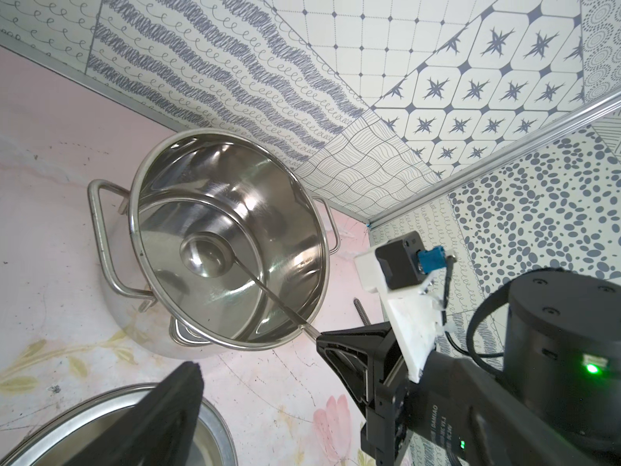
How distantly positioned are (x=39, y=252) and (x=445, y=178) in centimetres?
86.9

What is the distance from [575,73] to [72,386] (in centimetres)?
94.6

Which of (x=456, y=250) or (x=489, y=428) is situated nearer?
(x=489, y=428)

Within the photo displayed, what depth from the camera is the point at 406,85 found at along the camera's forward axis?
0.496 metres

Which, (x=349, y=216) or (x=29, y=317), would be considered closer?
(x=29, y=317)

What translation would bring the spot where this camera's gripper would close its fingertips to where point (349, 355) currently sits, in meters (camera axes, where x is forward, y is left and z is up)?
(0.138, -0.030, -0.054)

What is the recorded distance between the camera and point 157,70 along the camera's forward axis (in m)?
0.439

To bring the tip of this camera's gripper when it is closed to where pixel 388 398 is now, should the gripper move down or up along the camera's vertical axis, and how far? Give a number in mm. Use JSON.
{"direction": "down", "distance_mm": 52}

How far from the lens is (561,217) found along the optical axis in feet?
1.883

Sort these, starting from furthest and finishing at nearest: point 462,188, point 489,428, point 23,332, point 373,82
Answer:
point 462,188 > point 373,82 > point 23,332 > point 489,428

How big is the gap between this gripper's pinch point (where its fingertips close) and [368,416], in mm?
115

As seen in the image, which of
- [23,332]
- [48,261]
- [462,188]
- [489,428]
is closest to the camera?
[489,428]

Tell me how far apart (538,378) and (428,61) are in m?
0.503

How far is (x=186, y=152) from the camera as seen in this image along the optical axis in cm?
34.0

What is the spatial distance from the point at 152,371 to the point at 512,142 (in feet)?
2.911

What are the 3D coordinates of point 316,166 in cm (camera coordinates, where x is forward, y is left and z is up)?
(67.0, -1.6, 16.1)

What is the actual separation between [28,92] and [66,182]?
128 millimetres

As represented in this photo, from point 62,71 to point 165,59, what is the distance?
0.147m

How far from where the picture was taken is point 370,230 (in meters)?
0.958

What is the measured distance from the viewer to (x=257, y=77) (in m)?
0.461

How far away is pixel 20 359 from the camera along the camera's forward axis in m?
0.284

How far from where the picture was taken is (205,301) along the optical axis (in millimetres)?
427

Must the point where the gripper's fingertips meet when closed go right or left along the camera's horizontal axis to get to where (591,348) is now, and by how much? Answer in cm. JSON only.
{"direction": "right", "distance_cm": 11.5}

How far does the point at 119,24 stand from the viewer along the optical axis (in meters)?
0.383

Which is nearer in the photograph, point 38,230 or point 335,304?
point 38,230

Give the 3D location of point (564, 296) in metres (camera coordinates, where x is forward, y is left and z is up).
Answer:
(0.131, -0.135, -0.031)

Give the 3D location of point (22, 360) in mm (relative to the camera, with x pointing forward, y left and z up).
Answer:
(284, 289, -120)
